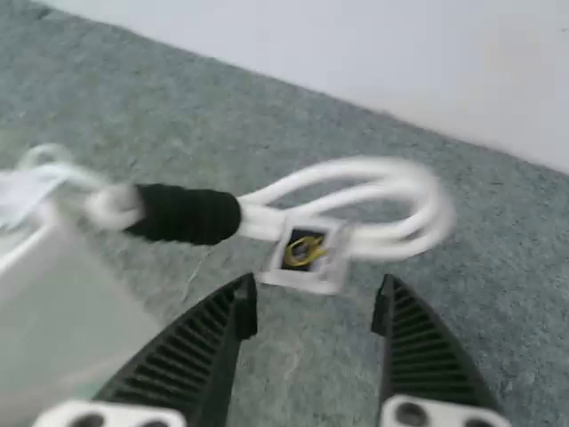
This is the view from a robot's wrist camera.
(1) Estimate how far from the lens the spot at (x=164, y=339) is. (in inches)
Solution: approx. 4.1 in
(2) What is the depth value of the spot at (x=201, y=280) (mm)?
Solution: approx. 307 mm
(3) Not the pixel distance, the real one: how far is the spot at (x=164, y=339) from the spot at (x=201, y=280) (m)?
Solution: approx. 0.208 m
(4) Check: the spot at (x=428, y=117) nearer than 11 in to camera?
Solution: no
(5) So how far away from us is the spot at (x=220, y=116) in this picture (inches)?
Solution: approx. 15.7 in
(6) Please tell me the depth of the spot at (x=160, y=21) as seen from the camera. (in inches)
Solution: approx. 16.8 in
